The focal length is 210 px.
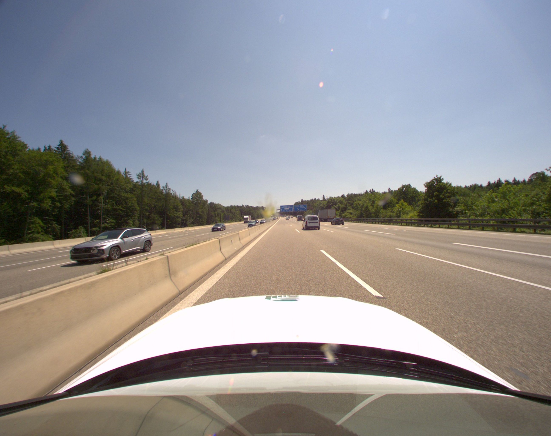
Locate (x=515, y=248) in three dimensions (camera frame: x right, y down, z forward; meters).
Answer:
(10.24, 1.35, 8.93)

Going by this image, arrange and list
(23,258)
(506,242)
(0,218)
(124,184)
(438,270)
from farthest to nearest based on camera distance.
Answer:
(124,184) → (0,218) → (23,258) → (506,242) → (438,270)

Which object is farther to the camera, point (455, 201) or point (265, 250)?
point (455, 201)

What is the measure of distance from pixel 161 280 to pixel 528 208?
32.7 m

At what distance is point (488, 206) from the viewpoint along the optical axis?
25.6 metres

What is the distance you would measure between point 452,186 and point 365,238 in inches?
1058

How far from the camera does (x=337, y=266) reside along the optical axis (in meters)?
6.39

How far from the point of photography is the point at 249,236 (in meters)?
14.7

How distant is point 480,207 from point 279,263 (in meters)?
32.1

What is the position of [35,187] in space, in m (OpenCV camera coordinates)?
(-49.29, -5.79, 41.66)

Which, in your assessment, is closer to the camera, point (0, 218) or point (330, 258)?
point (330, 258)

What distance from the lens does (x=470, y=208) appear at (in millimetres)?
28650

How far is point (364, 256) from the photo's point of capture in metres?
7.96

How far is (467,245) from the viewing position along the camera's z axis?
33.3ft

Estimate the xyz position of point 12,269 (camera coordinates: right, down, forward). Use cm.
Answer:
(-1330, 260, 1028)

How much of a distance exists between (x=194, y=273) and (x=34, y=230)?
191 ft

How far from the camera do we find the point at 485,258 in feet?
22.6

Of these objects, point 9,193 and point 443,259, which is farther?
point 9,193

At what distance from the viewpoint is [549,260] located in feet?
21.6

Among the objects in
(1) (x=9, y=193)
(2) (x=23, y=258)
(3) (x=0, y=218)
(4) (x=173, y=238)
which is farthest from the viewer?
(1) (x=9, y=193)

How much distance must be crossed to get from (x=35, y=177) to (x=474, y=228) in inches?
2854

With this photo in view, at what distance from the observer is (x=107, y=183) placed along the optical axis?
199ft

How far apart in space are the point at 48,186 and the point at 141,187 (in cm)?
2967
